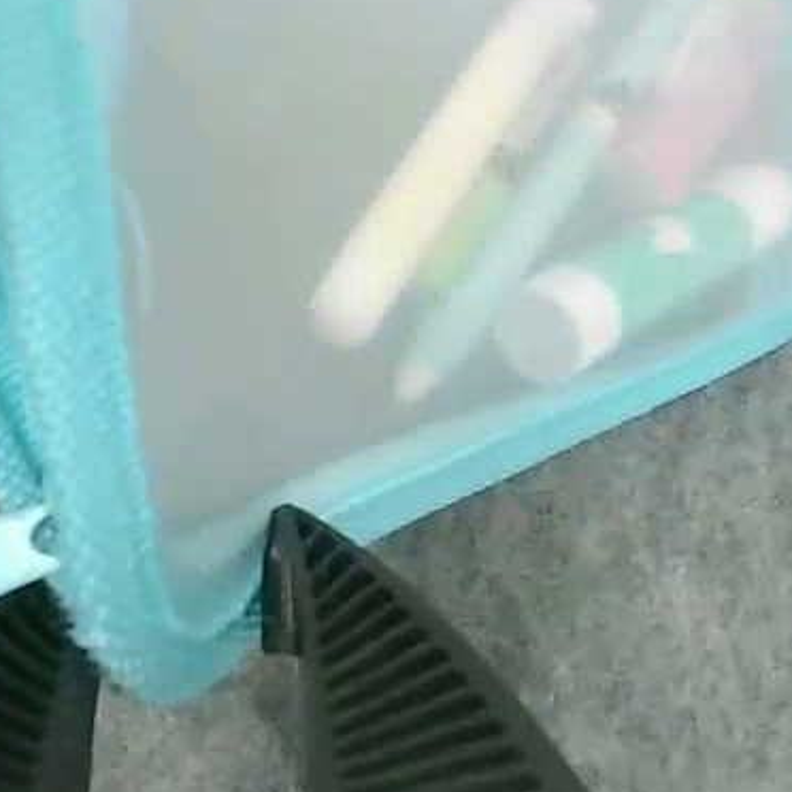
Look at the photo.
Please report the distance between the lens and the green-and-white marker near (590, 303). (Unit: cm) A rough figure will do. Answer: 20cm
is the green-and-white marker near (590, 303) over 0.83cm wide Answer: yes
